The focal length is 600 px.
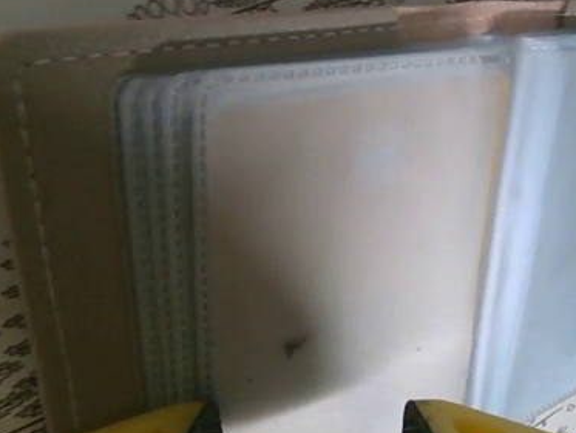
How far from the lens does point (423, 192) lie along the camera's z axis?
0.334 ft

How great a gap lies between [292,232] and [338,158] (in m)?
0.013

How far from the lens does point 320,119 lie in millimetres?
86

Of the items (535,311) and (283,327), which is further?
(535,311)

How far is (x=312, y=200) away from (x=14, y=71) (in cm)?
4.3

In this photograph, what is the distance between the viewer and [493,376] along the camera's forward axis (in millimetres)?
133

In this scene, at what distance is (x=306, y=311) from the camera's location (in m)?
0.097

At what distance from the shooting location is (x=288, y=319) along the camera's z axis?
0.314 feet

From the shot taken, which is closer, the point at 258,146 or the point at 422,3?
the point at 258,146

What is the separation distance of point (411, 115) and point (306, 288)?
3.2 centimetres

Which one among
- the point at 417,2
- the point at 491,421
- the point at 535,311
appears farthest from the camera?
the point at 535,311

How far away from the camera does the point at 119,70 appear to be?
2.86 inches

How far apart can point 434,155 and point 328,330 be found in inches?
1.35

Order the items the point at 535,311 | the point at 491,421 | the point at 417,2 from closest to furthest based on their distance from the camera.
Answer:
the point at 491,421
the point at 417,2
the point at 535,311

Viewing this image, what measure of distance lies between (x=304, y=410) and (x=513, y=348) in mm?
55

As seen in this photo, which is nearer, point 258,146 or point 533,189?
point 258,146

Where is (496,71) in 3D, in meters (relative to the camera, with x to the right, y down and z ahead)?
(0.036, -0.025, 0.102)

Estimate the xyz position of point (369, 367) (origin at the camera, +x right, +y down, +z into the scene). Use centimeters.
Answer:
(1.5, 2.7, 10.9)

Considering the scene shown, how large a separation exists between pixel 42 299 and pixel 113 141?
23 millimetres

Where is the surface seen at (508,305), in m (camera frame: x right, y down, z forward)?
(0.046, 0.019, 0.126)

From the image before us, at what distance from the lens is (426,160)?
0.100m

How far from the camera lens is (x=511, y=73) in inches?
4.06

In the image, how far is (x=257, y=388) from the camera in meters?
0.097
